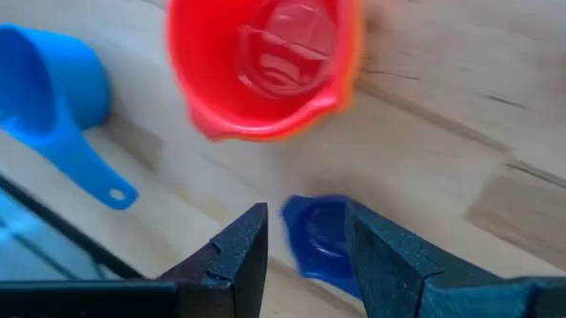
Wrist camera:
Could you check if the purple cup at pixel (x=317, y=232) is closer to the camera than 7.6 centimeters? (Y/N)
N.
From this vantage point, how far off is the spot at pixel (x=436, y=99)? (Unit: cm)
16 centimeters.
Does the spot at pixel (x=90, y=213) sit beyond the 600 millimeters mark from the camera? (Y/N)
N.
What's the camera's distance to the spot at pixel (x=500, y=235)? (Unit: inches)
6 inches.
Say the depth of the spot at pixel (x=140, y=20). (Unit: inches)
8 inches.
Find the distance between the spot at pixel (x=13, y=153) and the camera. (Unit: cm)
30 centimeters.
